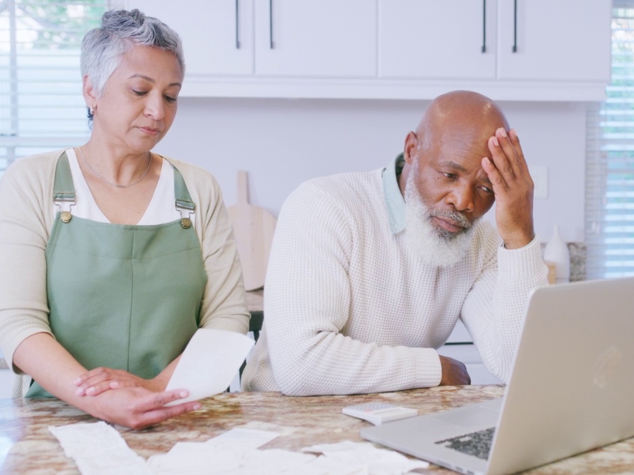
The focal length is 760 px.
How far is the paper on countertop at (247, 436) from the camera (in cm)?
104.6
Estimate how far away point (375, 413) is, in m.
1.170
